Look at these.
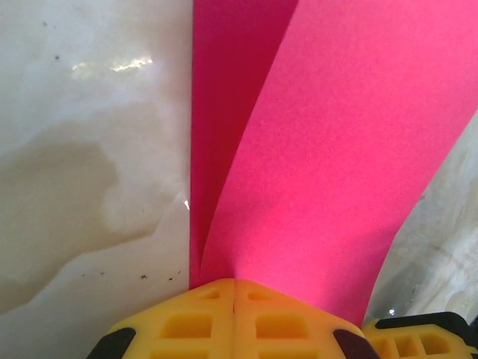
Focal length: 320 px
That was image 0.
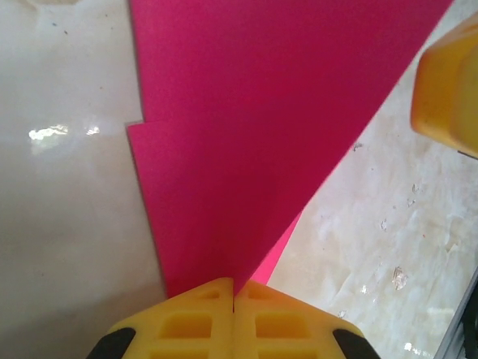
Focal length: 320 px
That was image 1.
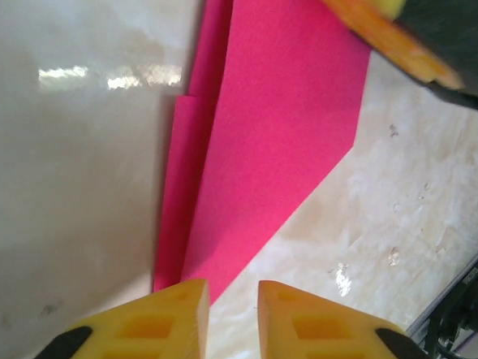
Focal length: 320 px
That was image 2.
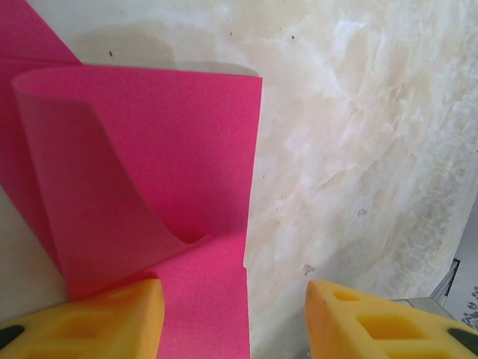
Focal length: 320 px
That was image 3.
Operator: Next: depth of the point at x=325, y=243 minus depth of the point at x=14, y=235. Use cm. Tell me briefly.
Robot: Estimated 10.3 cm.
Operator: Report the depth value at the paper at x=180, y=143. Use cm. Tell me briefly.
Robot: The paper at x=180, y=143 sits about 8.1 cm away.
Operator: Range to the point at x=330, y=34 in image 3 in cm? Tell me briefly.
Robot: 11.5 cm from the camera.
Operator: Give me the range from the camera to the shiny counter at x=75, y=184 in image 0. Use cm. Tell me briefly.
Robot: 5.8 cm.
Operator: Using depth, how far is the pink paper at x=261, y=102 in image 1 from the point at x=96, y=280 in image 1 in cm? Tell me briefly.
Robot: About 6.9 cm apart.
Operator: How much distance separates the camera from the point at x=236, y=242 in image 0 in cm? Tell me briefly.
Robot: Maybe 8.6 cm.
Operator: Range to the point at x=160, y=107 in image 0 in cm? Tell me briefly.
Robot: Around 6.4 cm.
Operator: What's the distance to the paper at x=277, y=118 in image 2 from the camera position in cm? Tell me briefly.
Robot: It's 11.8 cm away.
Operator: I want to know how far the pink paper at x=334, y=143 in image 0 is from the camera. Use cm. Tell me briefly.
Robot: About 9.9 cm.
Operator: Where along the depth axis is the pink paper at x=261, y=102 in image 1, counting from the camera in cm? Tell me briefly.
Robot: I'd estimate 10.1 cm.
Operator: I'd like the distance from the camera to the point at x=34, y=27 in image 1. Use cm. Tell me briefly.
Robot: Somewhere near 6.4 cm.
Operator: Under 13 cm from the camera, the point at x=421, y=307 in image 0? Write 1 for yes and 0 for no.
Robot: 0
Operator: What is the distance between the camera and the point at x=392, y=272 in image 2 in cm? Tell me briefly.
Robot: The camera is 23.4 cm from the point at x=392, y=272 in image 2.
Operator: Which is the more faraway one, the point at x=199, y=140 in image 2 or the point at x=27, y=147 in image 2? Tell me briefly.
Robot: The point at x=199, y=140 in image 2 is further.
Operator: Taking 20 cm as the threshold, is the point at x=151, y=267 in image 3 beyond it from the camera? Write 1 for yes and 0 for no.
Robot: 0
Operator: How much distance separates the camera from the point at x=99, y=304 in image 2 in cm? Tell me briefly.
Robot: Maybe 9.4 cm.
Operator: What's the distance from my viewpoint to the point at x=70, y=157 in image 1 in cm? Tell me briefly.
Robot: I'd estimate 7.0 cm.
